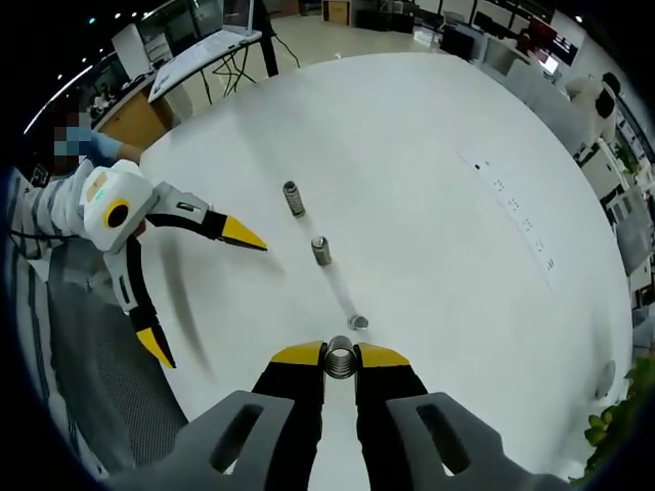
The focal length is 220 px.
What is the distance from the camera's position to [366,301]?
226 mm

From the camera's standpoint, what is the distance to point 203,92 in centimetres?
144.9

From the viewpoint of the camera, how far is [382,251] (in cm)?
24.5

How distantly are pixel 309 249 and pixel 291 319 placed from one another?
0.082 m

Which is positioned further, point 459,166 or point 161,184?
point 459,166

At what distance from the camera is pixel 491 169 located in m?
0.293

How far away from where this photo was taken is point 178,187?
287mm

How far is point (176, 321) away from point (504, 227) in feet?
1.580

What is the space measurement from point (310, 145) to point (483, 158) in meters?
0.307

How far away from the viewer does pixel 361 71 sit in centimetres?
40.5

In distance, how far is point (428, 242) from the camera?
248 millimetres

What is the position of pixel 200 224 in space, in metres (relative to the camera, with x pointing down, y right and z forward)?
(-0.023, -0.125, 0.171)

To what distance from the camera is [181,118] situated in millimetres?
1349

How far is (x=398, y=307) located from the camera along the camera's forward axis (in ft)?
0.733

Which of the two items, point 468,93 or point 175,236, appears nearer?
point 175,236

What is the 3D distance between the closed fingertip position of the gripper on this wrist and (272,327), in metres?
0.119

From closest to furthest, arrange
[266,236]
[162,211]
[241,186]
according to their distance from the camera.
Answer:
[162,211] → [266,236] → [241,186]

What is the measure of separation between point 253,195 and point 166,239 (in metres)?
0.158

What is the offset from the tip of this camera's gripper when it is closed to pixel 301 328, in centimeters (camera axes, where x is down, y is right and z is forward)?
(2.2, -4.1, 9.2)

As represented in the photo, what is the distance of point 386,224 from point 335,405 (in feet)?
0.713

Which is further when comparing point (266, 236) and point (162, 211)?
point (266, 236)

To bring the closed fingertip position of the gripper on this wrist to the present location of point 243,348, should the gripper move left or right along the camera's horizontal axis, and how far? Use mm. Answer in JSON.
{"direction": "left", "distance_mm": 108}

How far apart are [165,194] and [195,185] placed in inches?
5.86

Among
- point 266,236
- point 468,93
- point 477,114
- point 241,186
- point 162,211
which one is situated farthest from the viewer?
point 468,93

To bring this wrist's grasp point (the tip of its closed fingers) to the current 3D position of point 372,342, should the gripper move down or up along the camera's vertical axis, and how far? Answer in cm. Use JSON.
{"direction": "down", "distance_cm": 3.5}

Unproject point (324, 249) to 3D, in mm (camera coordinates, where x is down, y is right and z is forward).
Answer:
(-1, -10, 198)

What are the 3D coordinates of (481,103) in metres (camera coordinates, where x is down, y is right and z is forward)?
(-0.388, 0.385, 0.377)
